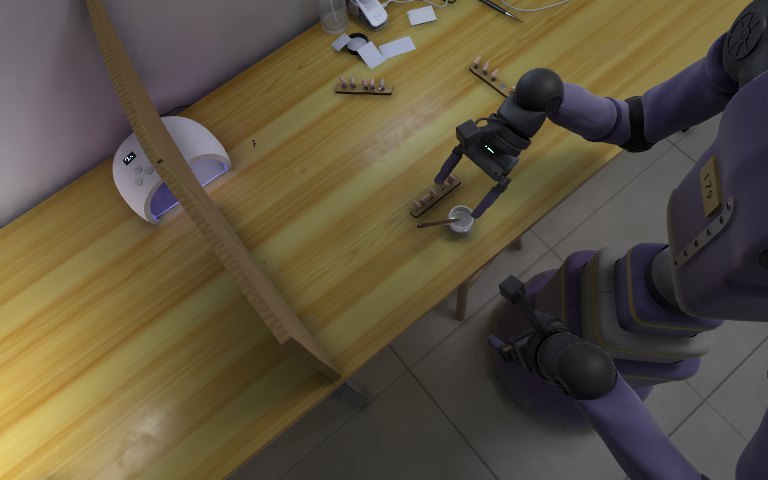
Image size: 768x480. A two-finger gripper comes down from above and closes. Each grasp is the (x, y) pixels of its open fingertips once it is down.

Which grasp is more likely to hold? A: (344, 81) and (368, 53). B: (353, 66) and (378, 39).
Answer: B

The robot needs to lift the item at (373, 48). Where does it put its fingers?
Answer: [[355, 61], [375, 42]]

